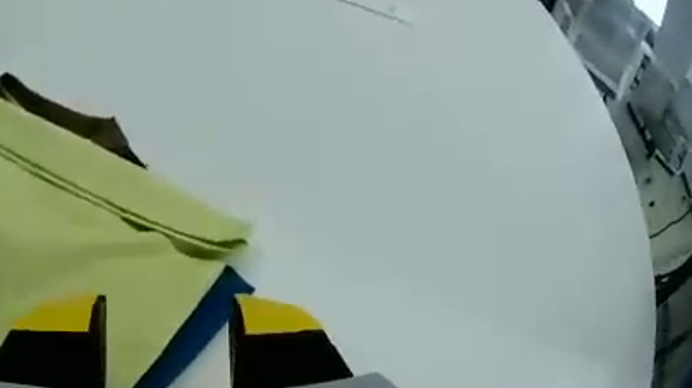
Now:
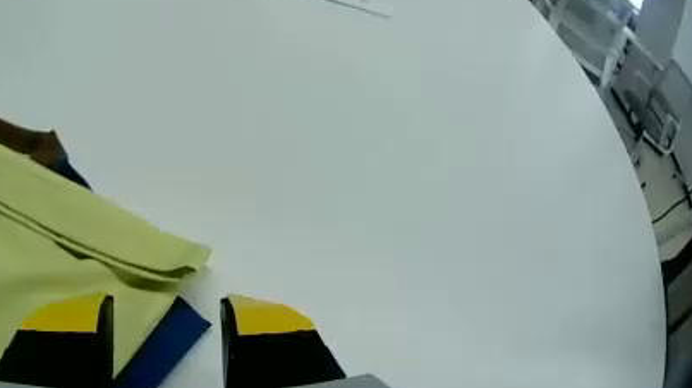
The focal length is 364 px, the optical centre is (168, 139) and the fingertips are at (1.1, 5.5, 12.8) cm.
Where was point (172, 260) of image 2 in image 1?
[224, 232]
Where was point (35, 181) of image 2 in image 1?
[97, 161]
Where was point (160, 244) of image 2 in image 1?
[213, 219]
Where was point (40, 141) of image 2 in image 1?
[100, 126]
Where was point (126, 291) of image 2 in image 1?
[181, 259]
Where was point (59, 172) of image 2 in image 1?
[119, 154]
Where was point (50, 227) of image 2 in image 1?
[114, 202]
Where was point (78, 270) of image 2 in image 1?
[140, 240]
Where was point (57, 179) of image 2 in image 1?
[118, 160]
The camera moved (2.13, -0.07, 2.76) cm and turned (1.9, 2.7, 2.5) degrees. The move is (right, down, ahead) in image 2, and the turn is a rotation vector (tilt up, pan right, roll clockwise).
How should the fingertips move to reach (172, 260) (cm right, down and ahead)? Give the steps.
Match in image 1: (224, 232)
Lens distortion: small
Corrected for the turn = (224, 232) rotated by (-1.9, -2.7, -2.5) degrees = (211, 242)
Disparity in x = 211 - 172 = 39 px
Pixels from centre = 211 - 168 = 43 px
Depth = (focal length · move right - pixels from centre · move ahead) / disparity = (364 · 2.13 - 43 · 2.76) / 39 = (775.32 - 118.68) / 39 = 656.64 / 39 = 16.8 cm
Right of the camera ≈ 0.2 cm
Down from the camera ≈ 5.8 cm
From the fingertips = (right, down, depth) - fingertips = (0.2, 5.8, 16.8) - (1.1, 5.5, 12.8) = (-0.9, 0.3, 4.0) cm
Between the fingers? no
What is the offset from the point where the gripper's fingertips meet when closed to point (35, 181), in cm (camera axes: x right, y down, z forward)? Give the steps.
Match in image 1: (97, 161)
Lens distortion: too large to triangulate
Depth by eye ≈ 20.9 cm
Right of the camera ≈ -8.0 cm
Down from the camera ≈ 2.5 cm
From the fingertips = (right, down, depth) - fingertips = (-8.0, 2.5, 20.9) - (1.1, 5.5, 12.8) = (-9.1, -3.0, 8.1) cm
Between the fingers? no
